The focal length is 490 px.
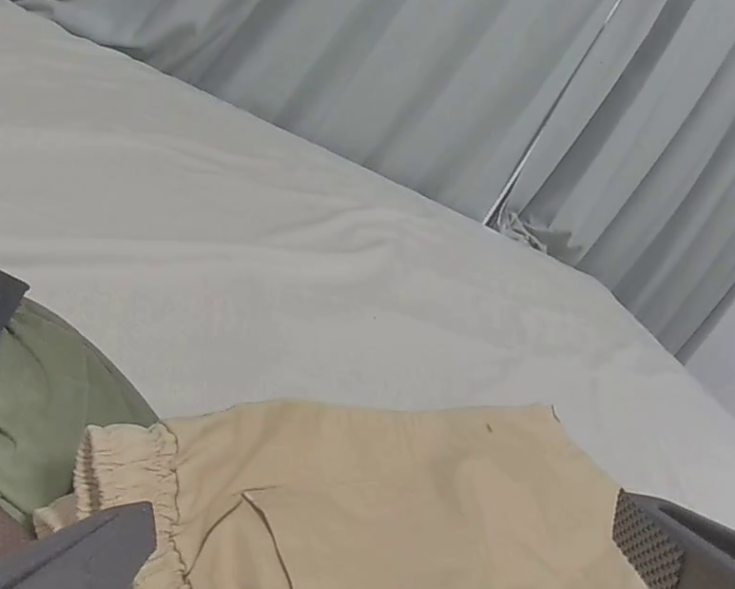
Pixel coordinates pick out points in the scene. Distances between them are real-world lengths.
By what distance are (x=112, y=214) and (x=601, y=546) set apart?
49.8 cm

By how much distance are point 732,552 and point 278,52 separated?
1135mm

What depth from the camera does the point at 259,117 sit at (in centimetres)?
107.9

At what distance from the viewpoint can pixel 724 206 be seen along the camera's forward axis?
1.566 m

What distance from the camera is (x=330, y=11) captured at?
38.60 inches

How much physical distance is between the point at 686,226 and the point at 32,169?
6.189 ft

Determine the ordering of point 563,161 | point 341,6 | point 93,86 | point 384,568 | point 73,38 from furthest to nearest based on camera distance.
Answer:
point 563,161, point 341,6, point 73,38, point 93,86, point 384,568

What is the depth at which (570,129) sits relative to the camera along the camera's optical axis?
1.297 metres

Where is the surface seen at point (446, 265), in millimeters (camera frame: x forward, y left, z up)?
(822, -133, 48)

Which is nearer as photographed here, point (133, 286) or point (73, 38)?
point (133, 286)

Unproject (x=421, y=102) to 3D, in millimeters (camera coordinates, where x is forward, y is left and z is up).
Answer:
(1155, -133, 472)

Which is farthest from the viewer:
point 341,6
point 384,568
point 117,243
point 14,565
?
point 341,6

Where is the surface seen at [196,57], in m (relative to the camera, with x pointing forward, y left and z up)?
(0.965, 0.374, 0.508)

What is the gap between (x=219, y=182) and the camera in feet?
1.979

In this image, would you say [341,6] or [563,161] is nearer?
[341,6]

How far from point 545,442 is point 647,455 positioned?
229 mm

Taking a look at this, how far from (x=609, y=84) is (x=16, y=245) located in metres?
1.417

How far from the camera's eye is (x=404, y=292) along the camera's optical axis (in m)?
0.619

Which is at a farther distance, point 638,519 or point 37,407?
point 37,407

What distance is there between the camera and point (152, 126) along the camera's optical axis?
25.08 inches

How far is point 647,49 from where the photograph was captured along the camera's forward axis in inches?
46.46

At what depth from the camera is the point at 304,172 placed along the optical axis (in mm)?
856

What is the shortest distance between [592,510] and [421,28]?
1032 mm
